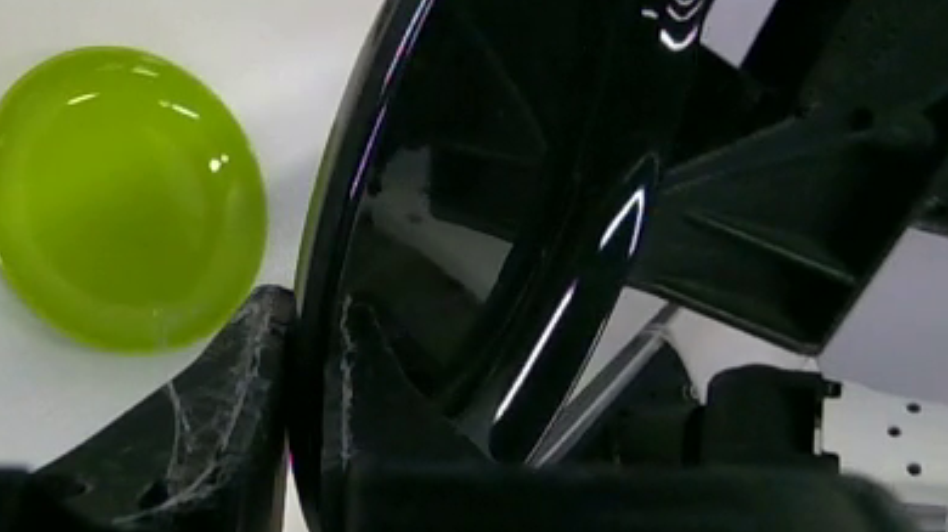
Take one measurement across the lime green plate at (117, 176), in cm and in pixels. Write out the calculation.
Real size ≈ 14.8 cm
Edge pixels: (121, 49), (121, 351)
Apparent size = 351 − 49 = 302 px
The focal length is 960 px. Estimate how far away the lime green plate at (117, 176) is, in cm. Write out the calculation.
Distance from the camera = focal length × real size ÷ apparent size = 960 × 14.8 ÷ 302 = 47.0 cm
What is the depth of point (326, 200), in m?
0.126
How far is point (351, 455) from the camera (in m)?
0.084
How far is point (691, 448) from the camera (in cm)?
60.1
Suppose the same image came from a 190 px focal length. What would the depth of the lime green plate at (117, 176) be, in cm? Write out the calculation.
Distance from the camera = focal length × real size ÷ apparent size = 190 × 14.8 ÷ 302 = 9.3 cm
